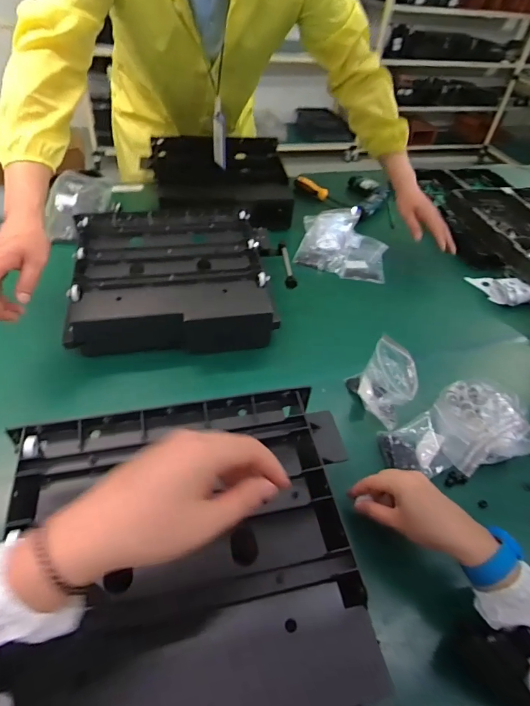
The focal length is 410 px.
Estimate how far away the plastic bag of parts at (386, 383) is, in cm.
60.8
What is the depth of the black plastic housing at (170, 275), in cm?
77.0
